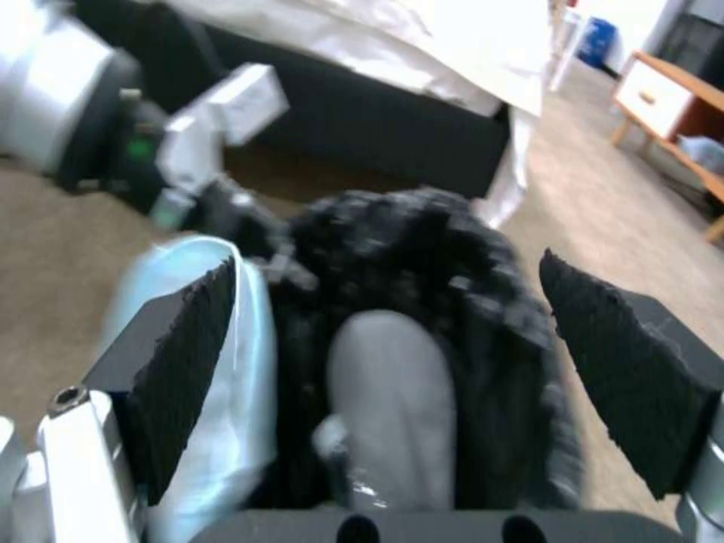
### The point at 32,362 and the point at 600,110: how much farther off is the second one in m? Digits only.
2.202

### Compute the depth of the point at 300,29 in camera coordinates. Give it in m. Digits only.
0.708

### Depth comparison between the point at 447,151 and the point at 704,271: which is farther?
point at 704,271

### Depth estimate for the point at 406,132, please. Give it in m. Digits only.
0.809

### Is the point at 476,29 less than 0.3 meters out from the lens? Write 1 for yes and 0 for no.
0

